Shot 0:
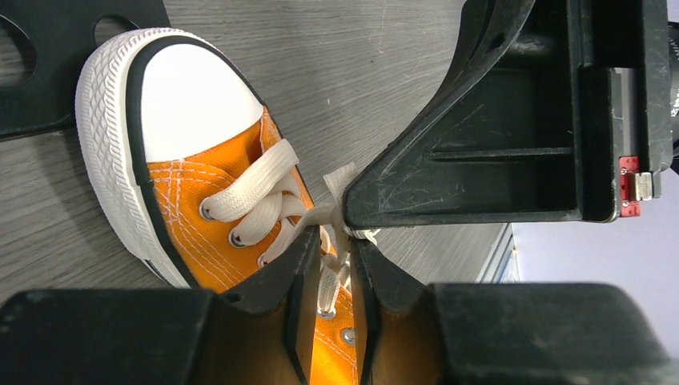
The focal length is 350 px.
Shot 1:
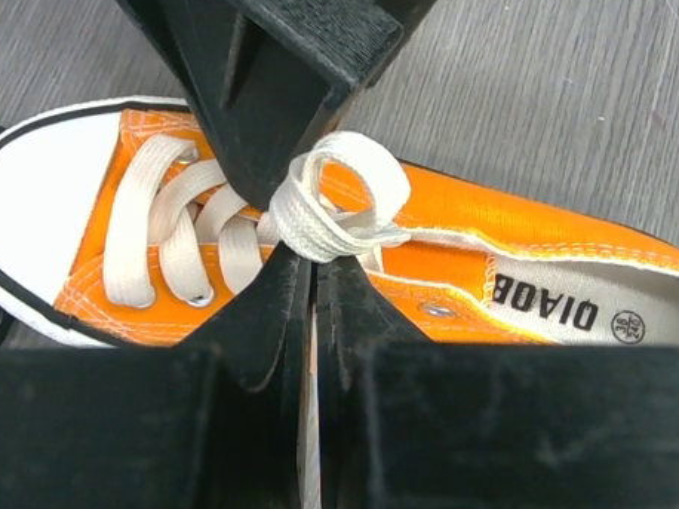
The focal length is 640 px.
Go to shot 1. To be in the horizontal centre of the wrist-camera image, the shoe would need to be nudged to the right.
